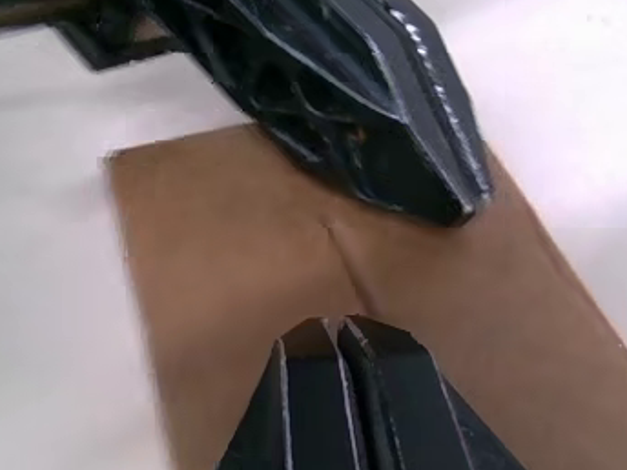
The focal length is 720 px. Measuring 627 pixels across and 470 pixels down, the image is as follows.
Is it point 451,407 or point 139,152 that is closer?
point 451,407

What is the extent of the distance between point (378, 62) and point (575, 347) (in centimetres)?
5.2

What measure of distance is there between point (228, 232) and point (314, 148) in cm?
2.0

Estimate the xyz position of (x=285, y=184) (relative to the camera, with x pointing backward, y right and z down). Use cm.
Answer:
(-12.7, -0.5, -0.8)

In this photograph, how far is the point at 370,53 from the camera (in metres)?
0.108

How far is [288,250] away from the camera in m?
0.119

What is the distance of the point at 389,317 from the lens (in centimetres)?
11.1

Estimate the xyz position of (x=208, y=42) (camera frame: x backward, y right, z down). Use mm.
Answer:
(-122, -18, -32)

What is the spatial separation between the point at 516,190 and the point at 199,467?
7.3cm

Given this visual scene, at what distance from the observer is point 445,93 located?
111 millimetres

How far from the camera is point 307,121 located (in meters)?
0.120

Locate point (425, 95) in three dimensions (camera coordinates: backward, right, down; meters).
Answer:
(-0.111, 0.017, -0.021)

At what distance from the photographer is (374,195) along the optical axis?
0.392ft

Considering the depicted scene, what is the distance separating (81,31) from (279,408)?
0.093 m

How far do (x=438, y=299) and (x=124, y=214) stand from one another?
0.181ft

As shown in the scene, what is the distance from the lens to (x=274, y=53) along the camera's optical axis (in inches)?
4.41

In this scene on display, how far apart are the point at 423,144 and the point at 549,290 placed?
0.105ft

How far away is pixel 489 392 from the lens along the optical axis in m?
0.104

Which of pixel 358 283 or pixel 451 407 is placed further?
pixel 358 283

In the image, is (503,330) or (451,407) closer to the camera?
(451,407)

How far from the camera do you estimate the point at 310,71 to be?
0.360 ft
